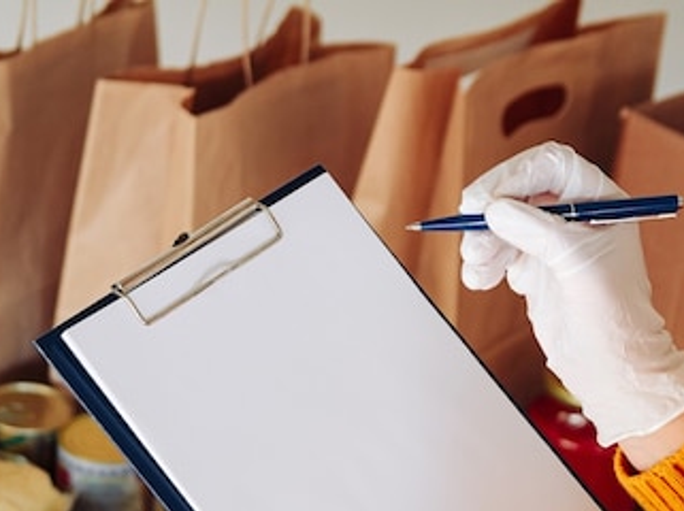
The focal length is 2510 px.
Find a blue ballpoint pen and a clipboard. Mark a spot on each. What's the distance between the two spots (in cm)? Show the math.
Blue ballpoint pen: at (570, 213), depth: about 121.7 cm
Clipboard: at (369, 486), depth: about 122.4 cm
Difference across the image: about 16.4 cm
Depth difference = 122.4 - 121.7 = 0.7 cm
Straight-line distance = sqrt(difference across the image^2 + depth difference^2) = sqrt(16.4^2 + 0.7^2) = 16.4 cm
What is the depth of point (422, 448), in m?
1.242
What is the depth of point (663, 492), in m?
1.240
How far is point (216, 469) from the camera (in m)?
1.182
